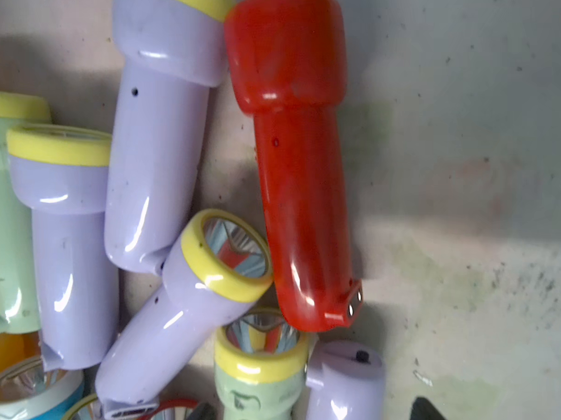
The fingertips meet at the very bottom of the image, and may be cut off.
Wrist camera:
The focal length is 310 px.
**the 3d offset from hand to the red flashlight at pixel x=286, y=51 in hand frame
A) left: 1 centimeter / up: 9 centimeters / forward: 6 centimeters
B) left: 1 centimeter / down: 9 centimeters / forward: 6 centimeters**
A

